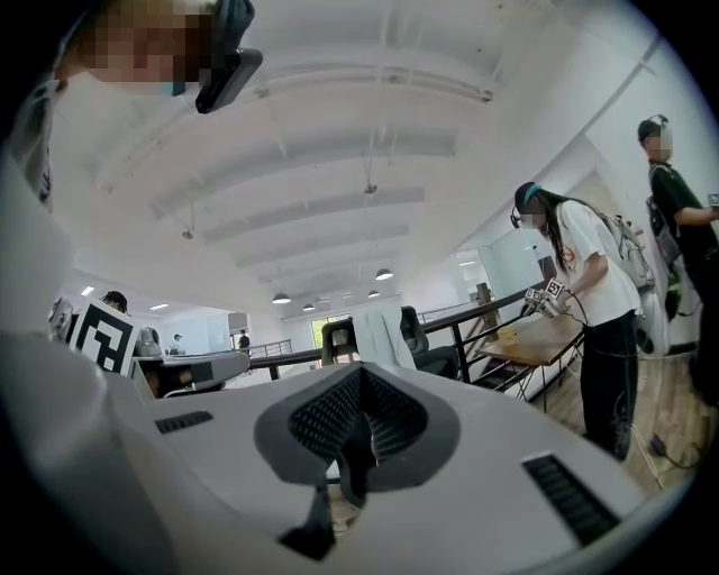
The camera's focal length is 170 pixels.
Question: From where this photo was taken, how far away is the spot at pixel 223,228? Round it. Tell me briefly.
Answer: Roughly 3.4 m from the viewpoint.

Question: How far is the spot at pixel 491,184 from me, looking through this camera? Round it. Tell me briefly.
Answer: 2.1 m or so.

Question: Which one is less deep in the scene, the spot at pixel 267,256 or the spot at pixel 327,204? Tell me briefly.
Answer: The spot at pixel 327,204 is closer.

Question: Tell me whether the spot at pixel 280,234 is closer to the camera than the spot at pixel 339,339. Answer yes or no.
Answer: no

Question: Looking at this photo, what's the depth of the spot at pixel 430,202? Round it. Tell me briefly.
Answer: 4.0 m from the camera.

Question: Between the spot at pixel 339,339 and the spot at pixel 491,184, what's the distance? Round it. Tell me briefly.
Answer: Around 3.3 m, point to point.

